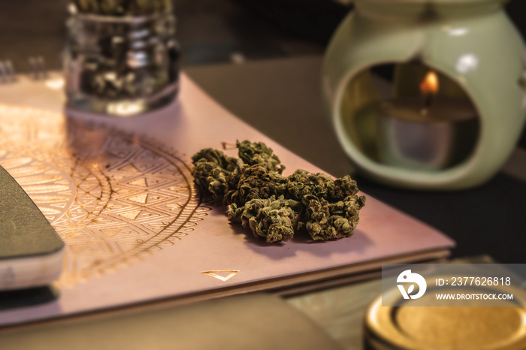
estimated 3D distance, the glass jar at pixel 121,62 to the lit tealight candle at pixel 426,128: 12.4 centimetres
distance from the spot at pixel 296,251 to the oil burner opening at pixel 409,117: 10.6 centimetres
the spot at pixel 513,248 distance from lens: 32.6 centimetres
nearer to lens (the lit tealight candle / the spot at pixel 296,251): the spot at pixel 296,251
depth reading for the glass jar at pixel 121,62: 37.0 centimetres
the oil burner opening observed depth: 36.5 centimetres
